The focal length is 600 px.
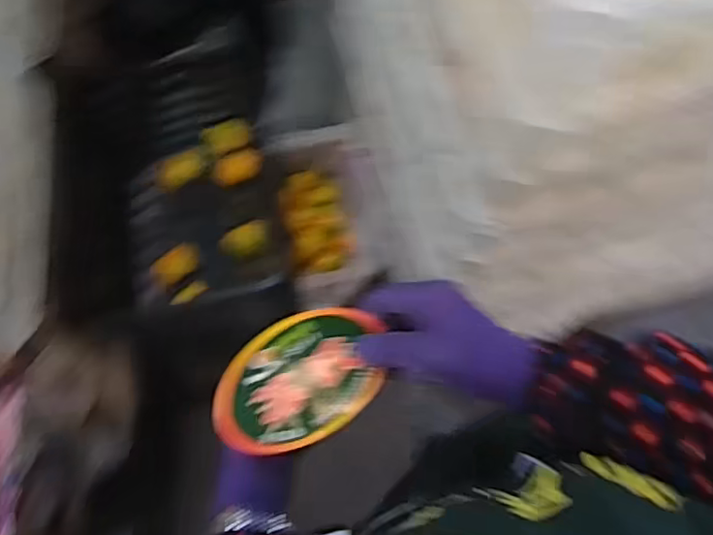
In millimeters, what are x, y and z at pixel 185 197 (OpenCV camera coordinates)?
(-343, -141, 1194)

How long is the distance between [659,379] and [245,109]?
159.3cm

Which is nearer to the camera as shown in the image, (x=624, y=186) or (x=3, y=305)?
(x=624, y=186)

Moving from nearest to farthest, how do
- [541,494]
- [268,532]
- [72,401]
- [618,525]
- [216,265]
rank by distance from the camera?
[618,525] → [541,494] → [268,532] → [72,401] → [216,265]

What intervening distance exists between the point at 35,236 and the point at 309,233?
675 mm

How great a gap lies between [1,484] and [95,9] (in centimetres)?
110.1

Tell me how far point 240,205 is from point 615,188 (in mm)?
764

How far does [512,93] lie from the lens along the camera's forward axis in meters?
0.479

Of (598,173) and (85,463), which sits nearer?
(598,173)

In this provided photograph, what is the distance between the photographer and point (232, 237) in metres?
1.195

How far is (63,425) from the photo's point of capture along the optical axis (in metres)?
0.999

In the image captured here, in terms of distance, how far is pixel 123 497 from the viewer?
1337 millimetres

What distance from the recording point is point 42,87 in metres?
0.833

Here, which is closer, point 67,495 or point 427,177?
point 427,177

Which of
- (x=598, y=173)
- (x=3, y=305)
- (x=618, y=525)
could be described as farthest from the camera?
(x=3, y=305)

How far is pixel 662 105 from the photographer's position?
48.3 centimetres

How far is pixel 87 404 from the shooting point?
1038mm

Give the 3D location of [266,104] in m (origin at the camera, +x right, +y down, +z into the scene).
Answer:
(-0.269, -0.491, 1.792)

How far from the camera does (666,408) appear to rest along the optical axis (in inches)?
14.14

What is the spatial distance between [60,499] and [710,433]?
100.2 cm

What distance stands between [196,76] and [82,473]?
3.666 ft

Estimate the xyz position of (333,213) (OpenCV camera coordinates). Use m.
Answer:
(-0.054, -0.127, 1.403)

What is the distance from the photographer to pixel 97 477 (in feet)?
3.425
